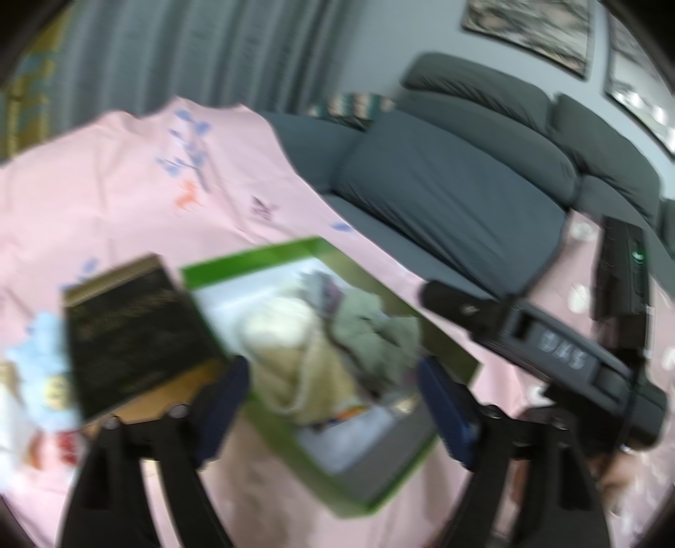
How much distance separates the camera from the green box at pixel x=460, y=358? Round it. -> about 26 centimeters
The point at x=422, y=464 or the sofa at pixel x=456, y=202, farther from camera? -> the sofa at pixel x=456, y=202
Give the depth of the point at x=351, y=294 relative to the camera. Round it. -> about 22 centimeters
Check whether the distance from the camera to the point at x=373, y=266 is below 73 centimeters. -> yes
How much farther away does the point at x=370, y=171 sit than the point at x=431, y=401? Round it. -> about 61 centimeters
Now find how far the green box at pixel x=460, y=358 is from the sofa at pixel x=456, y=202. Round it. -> about 48 centimeters
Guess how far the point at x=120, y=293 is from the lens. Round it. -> about 17 centimeters
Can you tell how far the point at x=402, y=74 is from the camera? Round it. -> about 88 centimeters
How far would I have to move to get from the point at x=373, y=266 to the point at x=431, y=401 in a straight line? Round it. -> about 42 centimeters
